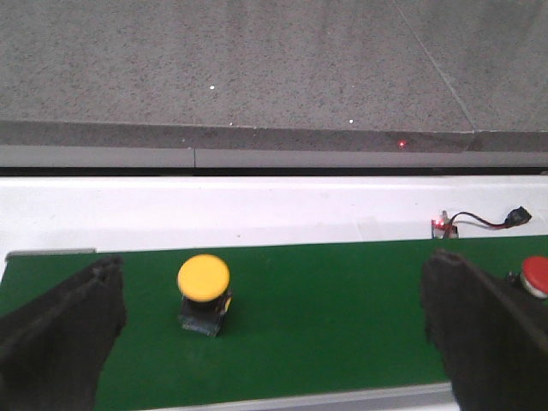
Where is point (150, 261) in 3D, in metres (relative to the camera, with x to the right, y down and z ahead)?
(-0.118, 0.071, 0.401)

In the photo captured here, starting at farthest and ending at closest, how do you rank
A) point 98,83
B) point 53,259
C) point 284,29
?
1. point 284,29
2. point 98,83
3. point 53,259

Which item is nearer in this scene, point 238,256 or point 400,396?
point 400,396

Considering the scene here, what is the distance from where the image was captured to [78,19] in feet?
2.07

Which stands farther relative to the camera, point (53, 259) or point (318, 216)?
point (318, 216)

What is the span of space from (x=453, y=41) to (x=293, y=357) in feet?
2.04

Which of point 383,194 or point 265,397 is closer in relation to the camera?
point 265,397

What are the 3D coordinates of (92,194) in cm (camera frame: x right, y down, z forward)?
(-22.8, 1.0, 52.9)

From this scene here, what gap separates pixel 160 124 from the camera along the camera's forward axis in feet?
1.62

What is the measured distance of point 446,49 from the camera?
27.99 inches

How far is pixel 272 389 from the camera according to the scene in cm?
33.7

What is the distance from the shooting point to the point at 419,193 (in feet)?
1.97

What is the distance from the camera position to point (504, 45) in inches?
29.32

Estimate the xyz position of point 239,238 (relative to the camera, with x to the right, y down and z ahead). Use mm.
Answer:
(-43, 63, 511)

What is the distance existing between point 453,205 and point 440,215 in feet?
0.10

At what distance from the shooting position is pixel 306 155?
0.57 metres

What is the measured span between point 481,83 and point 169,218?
0.50 meters

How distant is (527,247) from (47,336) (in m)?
0.50

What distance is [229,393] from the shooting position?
13.07 inches

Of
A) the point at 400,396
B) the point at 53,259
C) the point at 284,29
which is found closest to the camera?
the point at 400,396

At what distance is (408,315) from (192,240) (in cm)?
25.3

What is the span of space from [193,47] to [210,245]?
30.1cm

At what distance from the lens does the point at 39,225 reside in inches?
19.28
